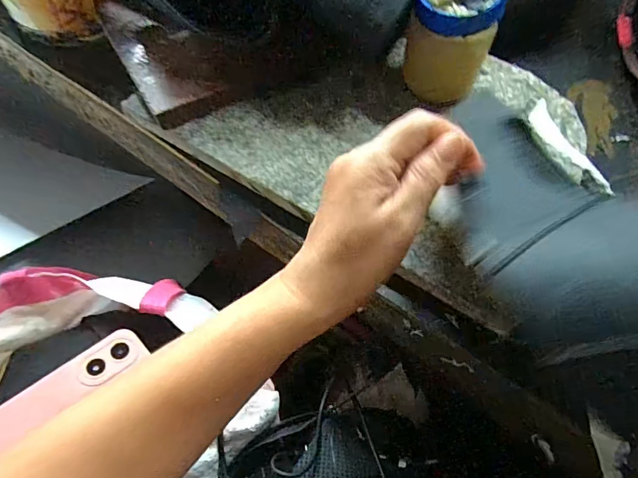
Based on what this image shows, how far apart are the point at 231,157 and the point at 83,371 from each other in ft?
0.720

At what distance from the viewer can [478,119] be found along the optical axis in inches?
12.22

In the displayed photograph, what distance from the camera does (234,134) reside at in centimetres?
41.4

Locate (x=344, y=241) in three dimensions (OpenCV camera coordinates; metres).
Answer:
(0.014, 0.002, 0.222)

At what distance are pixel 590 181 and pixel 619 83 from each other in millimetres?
156

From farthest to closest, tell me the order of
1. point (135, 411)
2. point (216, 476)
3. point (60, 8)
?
point (60, 8) > point (216, 476) > point (135, 411)

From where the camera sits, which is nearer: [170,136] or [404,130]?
[404,130]

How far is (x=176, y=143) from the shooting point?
420 millimetres

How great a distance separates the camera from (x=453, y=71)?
38.9cm

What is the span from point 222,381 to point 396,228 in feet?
0.400

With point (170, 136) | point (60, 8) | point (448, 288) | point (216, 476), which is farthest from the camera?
point (60, 8)

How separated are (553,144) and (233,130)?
300mm

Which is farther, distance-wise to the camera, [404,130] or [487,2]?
[487,2]

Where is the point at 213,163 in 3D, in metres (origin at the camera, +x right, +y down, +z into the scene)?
(-0.094, -0.067, 0.405)

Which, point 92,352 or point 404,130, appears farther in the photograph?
point 92,352

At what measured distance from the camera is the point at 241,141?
1.344 ft

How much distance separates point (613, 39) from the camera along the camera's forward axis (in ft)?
1.674

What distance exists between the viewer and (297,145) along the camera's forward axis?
406 mm

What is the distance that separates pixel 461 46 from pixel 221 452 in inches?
15.88

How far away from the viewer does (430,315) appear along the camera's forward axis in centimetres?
34.2

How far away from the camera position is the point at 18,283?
0.396 meters

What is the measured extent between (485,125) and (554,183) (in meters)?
0.070

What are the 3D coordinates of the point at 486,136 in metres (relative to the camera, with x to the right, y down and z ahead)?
(0.117, -0.071, 0.298)
